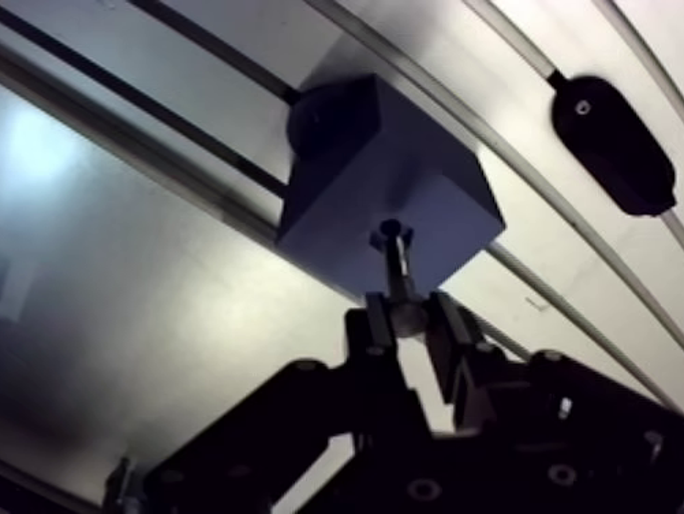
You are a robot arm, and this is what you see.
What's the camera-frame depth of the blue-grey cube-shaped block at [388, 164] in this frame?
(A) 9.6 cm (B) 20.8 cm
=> (B)
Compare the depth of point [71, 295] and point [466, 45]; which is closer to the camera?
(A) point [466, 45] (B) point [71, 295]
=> (A)
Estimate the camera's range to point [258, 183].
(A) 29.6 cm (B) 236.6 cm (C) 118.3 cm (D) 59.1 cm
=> (A)
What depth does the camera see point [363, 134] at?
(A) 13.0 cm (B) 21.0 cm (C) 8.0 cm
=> (B)
